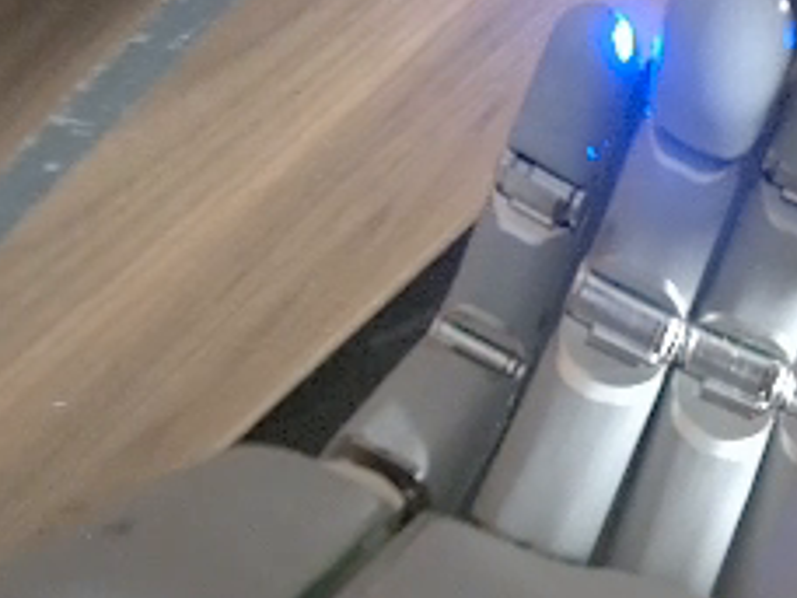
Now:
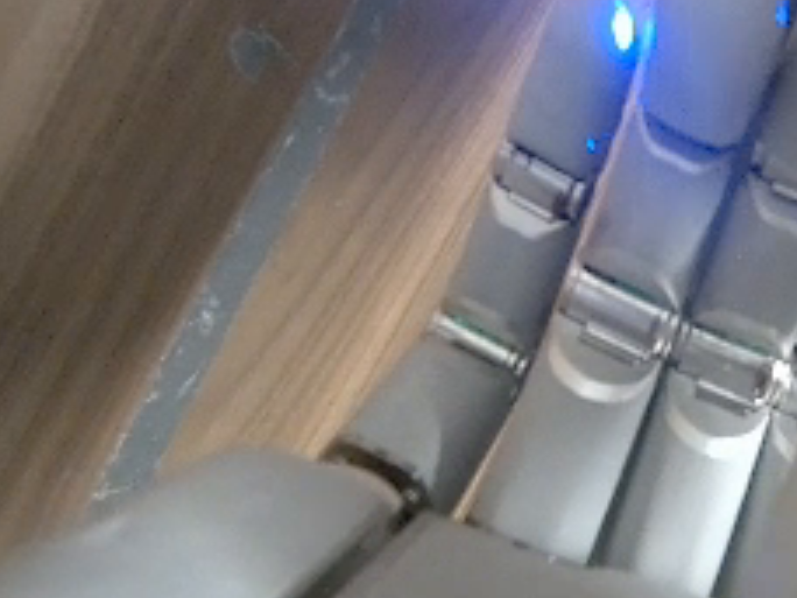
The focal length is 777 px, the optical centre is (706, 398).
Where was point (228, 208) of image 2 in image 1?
out of view
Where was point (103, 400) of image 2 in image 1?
[88, 22]
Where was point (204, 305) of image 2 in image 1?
out of view
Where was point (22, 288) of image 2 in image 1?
out of view
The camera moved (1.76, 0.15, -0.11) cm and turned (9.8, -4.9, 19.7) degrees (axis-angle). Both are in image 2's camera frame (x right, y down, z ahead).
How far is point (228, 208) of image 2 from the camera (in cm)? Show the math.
Match in image 1: out of view, so can't triangulate
Depth by eye ≈ 24.6 cm
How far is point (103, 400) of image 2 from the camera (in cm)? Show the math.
Match in image 1: (88, 22)
Lens distortion: small, but non-square pixels can throw off triangulation
Depth by eye ≈ 24.1 cm
